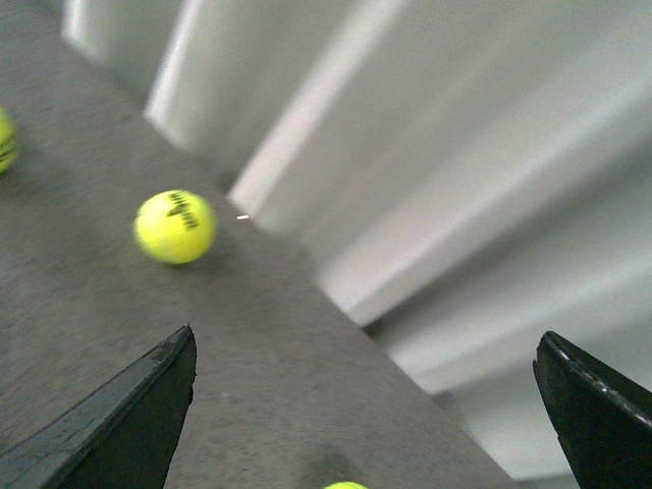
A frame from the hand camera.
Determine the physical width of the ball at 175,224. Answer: About 7.1 cm.
